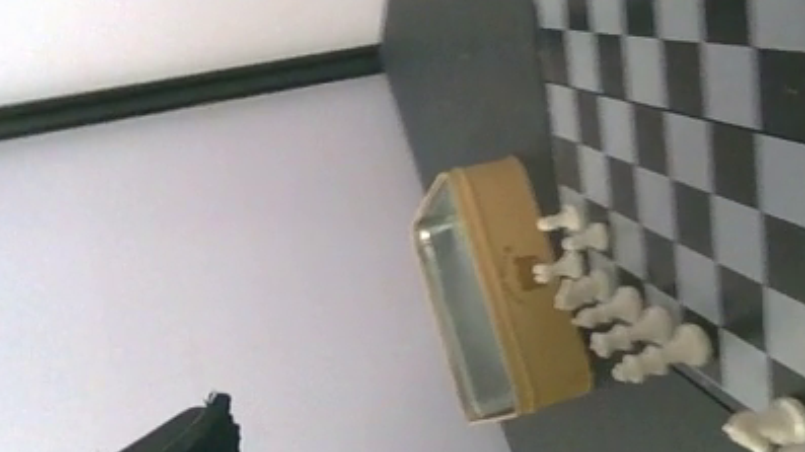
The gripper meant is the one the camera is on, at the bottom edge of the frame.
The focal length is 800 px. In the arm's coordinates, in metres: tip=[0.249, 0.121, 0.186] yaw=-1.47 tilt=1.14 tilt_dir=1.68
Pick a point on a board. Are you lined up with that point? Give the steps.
Board: pixel (733, 92)
Spot straight below the gripper: right of the picture
Gap right in the picture ≈ -0.169 m
Gap up in the picture ≈ -0.042 m
Picture right, in the arm's axes = (cos(yaw), sin(yaw)) = (cos(-1.47), sin(-1.47)) = (0.101, -0.995)
Picture up, in the arm's axes = (-sin(yaw), cos(yaw)) = (0.995, 0.101)
Move = gap right * picture right + gap up * picture up = -0.169 * (0.101, -0.995) + (-0.042) * (0.995, 0.101) = (-0.059, 0.164) m
New position = tip + move = (0.249, 0.121) + (-0.059, 0.164) = (0.190, 0.285) m
Distance to move = sqrt((-0.059)^2 + 0.164^2) = 0.174 m
Lined up (within 0.02 m)? 0.174 >= 0.02, so no
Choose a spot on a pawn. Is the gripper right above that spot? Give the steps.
Pawn: pixel (597, 234)
Spot straight below the gripper: right of the picture
Gap right in the picture ≈ -0.267 m
Gap up in the picture ≈ -0.160 m
Picture right, in the arm's axes = (cos(yaw), sin(yaw)) = (cos(-1.47), sin(-1.47)) = (0.101, -0.995)
Picture up, in the arm's axes = (-sin(yaw), cos(yaw)) = (0.995, 0.101)
Move = gap right * picture right + gap up * picture up = -0.267 * (0.101, -0.995) + (-0.160) * (0.995, 0.101) = (-0.186, 0.250) m
New position = tip + move = (0.249, 0.121) + (-0.186, 0.250) = (0.063, 0.371) m
Distance to move = sqrt((-0.186)^2 + 0.250^2) = 0.312 m
Lined up (within 0.02 m)? 0.312 >= 0.02, so no
